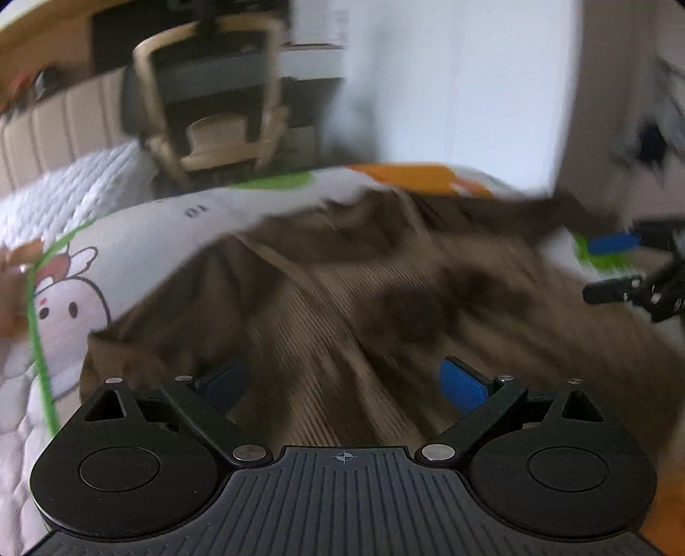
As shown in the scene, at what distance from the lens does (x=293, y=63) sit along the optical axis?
1.22 m

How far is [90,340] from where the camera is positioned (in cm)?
20.5

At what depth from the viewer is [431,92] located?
909 mm

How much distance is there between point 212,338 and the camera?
0.733 feet

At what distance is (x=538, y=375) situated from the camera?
0.641ft

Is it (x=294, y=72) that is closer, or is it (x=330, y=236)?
(x=330, y=236)

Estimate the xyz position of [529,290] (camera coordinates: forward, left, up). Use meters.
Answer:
(0.272, -0.177, -0.008)

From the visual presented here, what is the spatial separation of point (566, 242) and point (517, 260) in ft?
0.42

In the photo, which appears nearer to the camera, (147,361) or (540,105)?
(147,361)

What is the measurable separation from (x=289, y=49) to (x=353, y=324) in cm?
145.9

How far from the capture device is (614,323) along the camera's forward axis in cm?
22.2

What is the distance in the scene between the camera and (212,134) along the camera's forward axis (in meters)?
0.92

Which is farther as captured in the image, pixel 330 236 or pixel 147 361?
pixel 330 236

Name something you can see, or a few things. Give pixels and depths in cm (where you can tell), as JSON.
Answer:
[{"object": "brown corduroy garment", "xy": [351, 300], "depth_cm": 26.4}, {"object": "white wall", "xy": [471, 86], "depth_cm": 75.6}, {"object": "cartoon-printed sheet", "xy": [141, 240], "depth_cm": 32.7}, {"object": "white quilted blanket", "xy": [64, 193]}]

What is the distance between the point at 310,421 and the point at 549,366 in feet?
0.58

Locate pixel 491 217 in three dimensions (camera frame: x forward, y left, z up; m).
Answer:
(0.378, -0.189, 0.083)

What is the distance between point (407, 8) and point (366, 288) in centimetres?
111.3

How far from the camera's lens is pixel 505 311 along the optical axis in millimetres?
251
